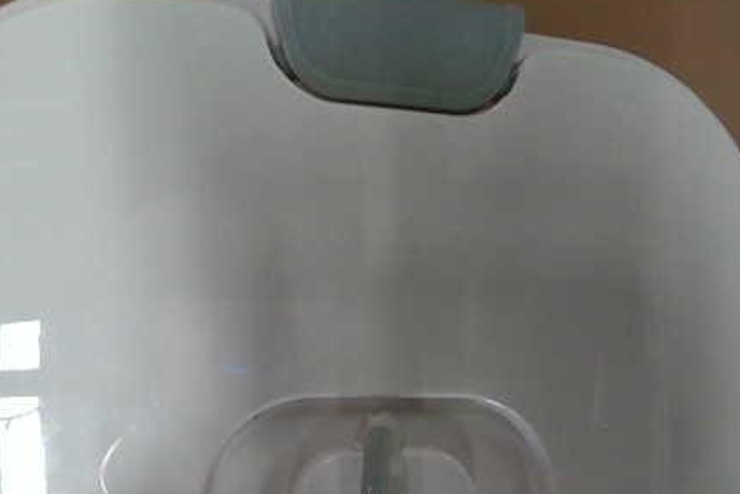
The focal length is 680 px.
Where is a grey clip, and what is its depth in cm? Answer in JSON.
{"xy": [396, 46], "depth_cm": 19.6}
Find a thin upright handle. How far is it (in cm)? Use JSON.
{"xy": [376, 460], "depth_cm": 18.4}
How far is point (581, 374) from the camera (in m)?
0.222
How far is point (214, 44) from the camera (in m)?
0.185
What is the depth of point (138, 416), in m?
0.195
